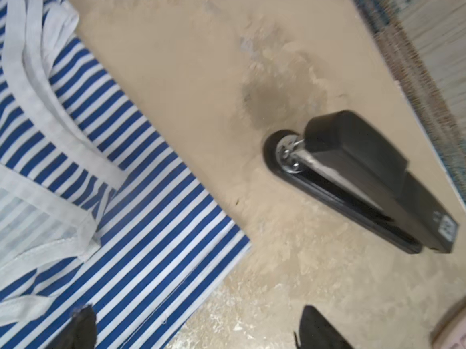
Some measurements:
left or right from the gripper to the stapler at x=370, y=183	right
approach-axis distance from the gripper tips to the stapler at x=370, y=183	89 mm
